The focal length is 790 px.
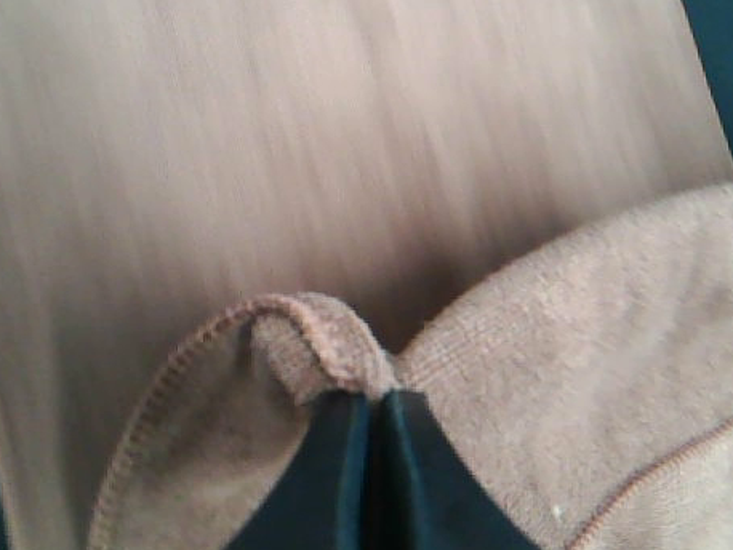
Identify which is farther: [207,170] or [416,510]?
[207,170]

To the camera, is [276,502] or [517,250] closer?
[276,502]

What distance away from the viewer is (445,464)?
0.095 metres

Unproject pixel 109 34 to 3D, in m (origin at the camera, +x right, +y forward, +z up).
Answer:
(-0.076, 0.233, 0.072)

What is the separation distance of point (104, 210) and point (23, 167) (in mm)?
24

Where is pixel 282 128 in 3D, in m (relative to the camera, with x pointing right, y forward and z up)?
(-0.027, 0.254, 0.047)

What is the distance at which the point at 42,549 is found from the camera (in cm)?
19.9

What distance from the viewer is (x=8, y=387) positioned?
0.665ft

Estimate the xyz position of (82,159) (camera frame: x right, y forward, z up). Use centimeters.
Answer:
(-8.0, 22.2, 3.3)

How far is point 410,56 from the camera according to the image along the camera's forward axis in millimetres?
284

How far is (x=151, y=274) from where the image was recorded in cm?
22.5

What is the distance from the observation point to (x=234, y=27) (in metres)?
0.253

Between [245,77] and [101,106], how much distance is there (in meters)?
0.047

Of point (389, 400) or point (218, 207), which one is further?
point (218, 207)

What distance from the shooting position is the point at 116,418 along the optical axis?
0.212 metres

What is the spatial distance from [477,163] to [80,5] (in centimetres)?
14.2

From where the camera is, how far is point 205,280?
232mm

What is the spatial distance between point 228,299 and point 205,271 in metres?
0.011

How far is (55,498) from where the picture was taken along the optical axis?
0.202 meters

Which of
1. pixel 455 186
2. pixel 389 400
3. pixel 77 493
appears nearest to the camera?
pixel 389 400

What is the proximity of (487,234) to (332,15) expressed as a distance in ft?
0.311

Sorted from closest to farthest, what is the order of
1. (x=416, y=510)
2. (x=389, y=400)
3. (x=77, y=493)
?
1. (x=416, y=510)
2. (x=389, y=400)
3. (x=77, y=493)

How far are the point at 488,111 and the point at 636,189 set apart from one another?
75 millimetres
